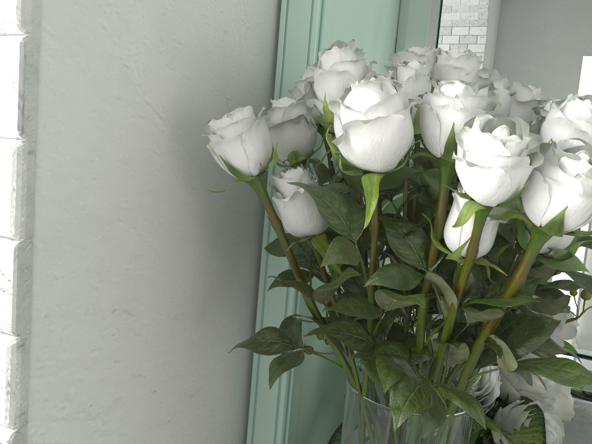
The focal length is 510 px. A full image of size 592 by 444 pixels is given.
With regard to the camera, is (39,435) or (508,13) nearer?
(39,435)

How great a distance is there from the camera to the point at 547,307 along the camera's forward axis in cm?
51

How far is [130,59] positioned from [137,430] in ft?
1.11

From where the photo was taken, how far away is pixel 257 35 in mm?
608

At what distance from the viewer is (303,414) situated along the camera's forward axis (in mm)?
752

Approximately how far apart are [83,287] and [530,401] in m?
0.57

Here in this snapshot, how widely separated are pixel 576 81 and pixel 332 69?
678 mm

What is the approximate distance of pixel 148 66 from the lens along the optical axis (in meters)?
0.44

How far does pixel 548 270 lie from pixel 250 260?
348 millimetres

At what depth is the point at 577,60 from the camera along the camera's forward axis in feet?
2.95

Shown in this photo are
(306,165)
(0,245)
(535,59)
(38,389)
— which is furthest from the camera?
(535,59)

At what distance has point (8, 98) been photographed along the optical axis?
0.33 m

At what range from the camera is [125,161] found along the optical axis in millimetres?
426

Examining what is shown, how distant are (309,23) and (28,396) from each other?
0.49m

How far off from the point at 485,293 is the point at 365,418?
0.57 ft

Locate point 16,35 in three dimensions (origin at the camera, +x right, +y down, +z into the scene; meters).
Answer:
(-0.18, -0.11, 0.33)

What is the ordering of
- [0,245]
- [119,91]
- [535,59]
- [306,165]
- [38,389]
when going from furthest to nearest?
[535,59] > [306,165] > [119,91] > [38,389] > [0,245]

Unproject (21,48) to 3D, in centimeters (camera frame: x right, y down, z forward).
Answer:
(-17, -10, 33)

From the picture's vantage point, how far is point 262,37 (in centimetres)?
62

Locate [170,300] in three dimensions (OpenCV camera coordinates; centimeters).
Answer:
(-12, 10, 51)

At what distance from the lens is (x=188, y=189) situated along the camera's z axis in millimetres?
514

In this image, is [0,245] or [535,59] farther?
[535,59]
